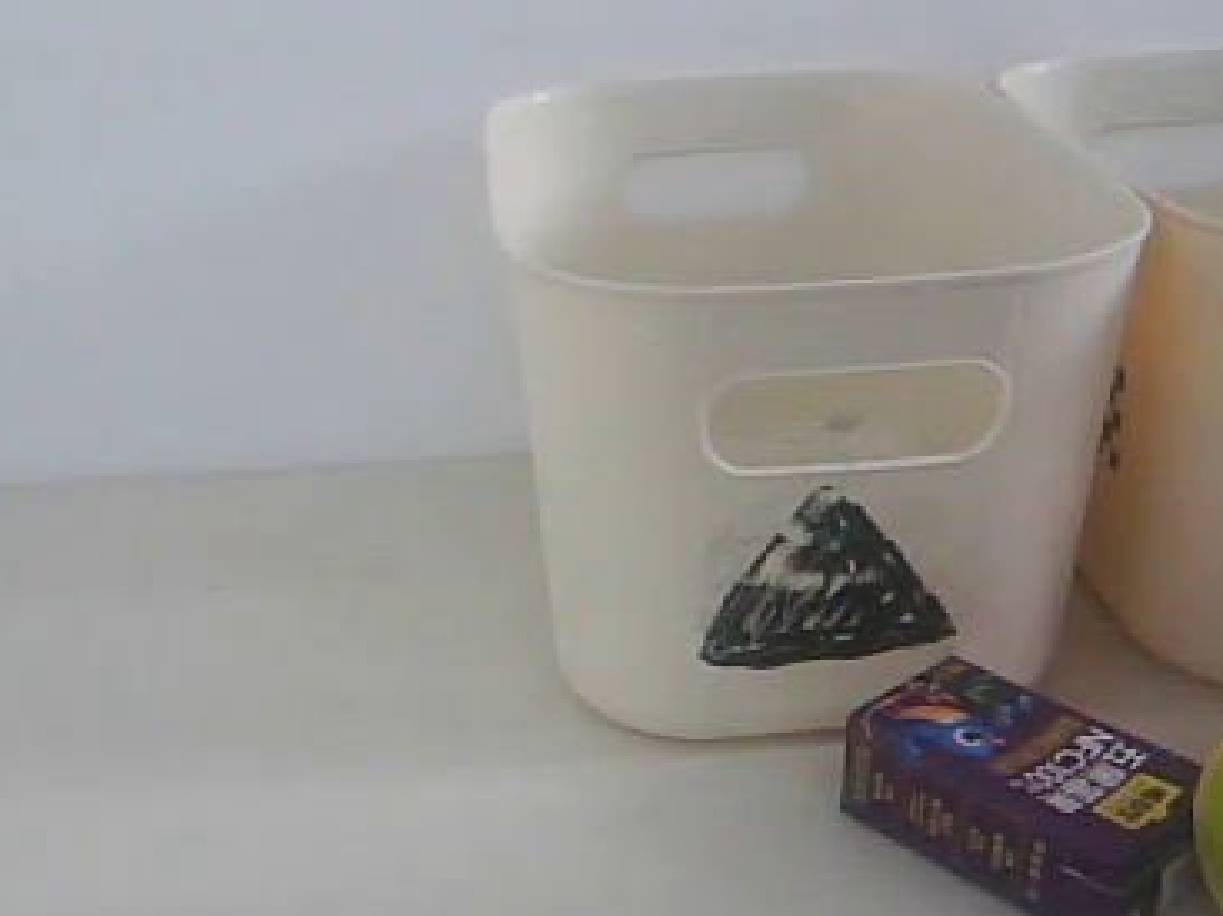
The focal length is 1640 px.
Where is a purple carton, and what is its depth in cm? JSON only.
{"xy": [1044, 804], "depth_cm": 39.9}
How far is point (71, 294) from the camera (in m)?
0.627
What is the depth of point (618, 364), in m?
0.412
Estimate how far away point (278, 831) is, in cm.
45.4
